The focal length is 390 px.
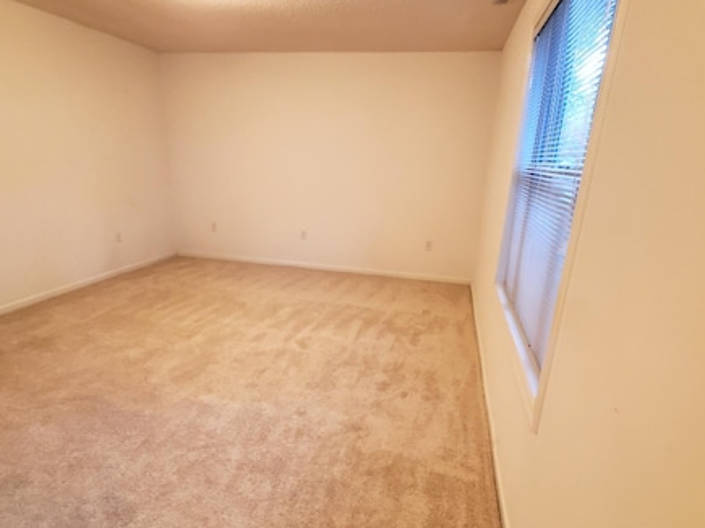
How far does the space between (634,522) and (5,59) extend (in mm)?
4572

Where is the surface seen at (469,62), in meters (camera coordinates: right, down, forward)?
(1.20, -2.03, 4.08)

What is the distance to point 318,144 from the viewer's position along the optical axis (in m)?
4.67

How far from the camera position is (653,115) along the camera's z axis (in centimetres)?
71

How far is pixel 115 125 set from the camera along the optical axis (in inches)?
169

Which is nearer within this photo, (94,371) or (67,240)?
(94,371)

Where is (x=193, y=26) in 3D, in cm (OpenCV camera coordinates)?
(-143, -213, 371)

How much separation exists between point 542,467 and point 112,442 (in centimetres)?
190

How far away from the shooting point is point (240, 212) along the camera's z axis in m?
5.10

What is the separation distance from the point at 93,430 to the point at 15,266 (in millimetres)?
2267

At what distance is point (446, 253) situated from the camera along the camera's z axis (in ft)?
15.0

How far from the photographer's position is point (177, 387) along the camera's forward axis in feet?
7.54

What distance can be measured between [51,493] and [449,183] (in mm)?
4117

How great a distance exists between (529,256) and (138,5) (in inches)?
136

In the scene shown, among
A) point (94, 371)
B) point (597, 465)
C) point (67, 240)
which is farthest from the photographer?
point (67, 240)

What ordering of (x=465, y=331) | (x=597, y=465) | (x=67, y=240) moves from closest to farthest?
(x=597, y=465) → (x=465, y=331) → (x=67, y=240)

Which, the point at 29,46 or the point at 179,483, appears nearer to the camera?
the point at 179,483

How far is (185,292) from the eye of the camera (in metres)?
3.95

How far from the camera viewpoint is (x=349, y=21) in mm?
3338

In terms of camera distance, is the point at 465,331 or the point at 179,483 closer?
the point at 179,483

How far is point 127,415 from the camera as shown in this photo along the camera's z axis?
204 cm

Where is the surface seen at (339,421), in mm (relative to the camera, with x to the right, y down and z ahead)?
(-64, 865, 2031)

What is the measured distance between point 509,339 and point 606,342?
110cm
